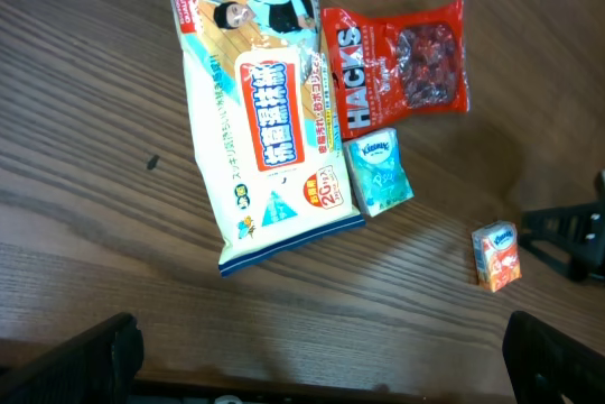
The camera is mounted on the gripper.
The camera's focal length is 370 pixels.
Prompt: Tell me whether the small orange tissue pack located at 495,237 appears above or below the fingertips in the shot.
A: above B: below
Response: A

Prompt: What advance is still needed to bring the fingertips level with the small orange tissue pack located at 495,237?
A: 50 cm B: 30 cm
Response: B

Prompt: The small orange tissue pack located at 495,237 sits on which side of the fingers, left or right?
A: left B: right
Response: B

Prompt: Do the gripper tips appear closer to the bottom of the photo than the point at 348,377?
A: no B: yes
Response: A

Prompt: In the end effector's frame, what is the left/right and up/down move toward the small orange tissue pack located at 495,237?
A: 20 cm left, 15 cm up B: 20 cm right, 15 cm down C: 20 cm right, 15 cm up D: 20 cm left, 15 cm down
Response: B

